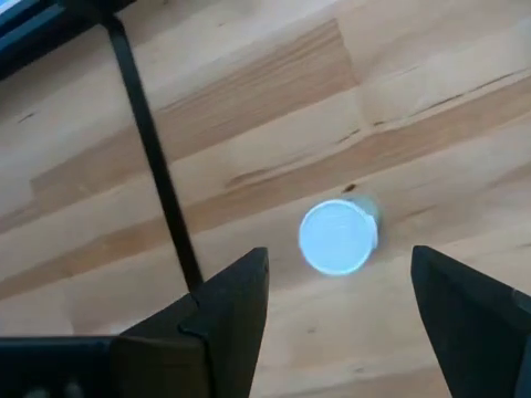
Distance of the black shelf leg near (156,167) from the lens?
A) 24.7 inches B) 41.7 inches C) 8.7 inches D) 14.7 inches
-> C) 8.7 inches
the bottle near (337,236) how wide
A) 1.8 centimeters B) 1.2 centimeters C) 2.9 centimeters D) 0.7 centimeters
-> C) 2.9 centimeters
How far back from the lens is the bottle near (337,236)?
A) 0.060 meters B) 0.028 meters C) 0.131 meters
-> C) 0.131 meters
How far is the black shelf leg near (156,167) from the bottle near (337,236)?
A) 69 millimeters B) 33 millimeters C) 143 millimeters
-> C) 143 millimeters
